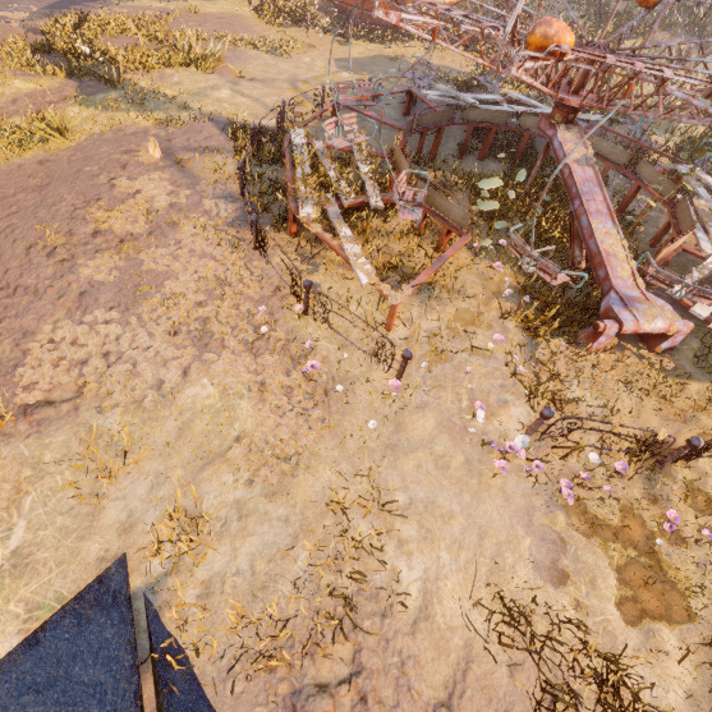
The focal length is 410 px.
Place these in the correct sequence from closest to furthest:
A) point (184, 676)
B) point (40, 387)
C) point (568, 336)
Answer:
point (184, 676)
point (40, 387)
point (568, 336)

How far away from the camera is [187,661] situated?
164 inches

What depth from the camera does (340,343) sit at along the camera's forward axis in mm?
6757

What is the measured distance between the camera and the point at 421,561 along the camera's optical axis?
485cm

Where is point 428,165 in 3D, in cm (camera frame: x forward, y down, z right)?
(1268, -592, 223)

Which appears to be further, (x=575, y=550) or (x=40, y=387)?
(x=40, y=387)

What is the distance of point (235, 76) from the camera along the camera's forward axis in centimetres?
1378

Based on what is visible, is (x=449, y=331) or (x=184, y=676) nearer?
(x=184, y=676)

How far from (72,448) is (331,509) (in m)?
3.54

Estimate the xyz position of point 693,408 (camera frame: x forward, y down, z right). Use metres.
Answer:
(7.10, 0.85, 5.55)

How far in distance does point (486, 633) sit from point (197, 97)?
14856 millimetres

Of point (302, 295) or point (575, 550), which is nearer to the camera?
point (575, 550)

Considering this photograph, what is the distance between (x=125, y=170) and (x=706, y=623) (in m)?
12.4

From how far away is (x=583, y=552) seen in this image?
205 inches

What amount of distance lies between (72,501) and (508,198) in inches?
442

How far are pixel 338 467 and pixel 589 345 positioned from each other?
15.8ft

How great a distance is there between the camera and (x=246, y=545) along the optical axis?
475 cm

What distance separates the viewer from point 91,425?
5.45m

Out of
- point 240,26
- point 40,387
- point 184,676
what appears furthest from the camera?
point 240,26

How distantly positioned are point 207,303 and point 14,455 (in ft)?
11.0

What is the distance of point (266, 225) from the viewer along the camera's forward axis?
8.48 m

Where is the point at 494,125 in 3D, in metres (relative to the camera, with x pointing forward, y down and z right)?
(12.24, -6.86, 4.07)

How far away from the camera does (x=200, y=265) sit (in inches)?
289
